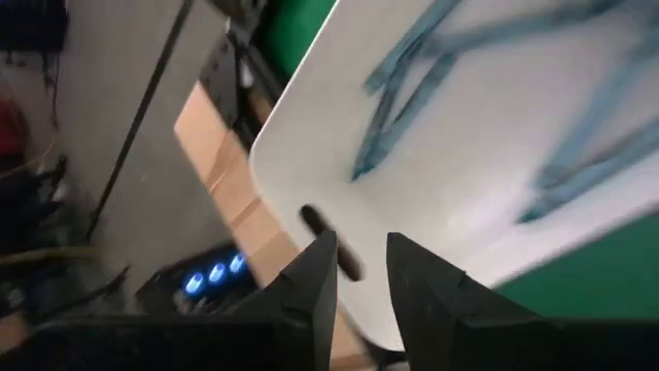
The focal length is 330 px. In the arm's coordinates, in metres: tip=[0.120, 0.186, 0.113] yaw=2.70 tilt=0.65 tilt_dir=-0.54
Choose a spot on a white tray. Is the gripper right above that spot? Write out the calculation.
White tray: at (447, 194)
Where the gripper would land: (471, 174)
Error right in the picture: about -0.014 m
Error up in the picture: about -0.015 m
Picture right, in the arm's axes = (cos(yaw), sin(yaw)) = (cos(2.70), sin(2.70)) = (-0.904, 0.427)
Picture up, in the arm's axes = (-sin(yaw), cos(yaw)) = (-0.427, -0.904)
Move = error right * picture right + error up * picture up = -0.014 * (-0.904, 0.427) + (-0.015) * (-0.427, -0.904) = (0.019, 0.008) m
New position = tip + move = (0.120, 0.186) + (0.019, 0.008) = (0.139, 0.194) m
Distance to move = sqrt(0.019^2 + 0.008^2) = 0.021 m
Lined up (within 0.02 m)? 0.021 >= 0.02, so no
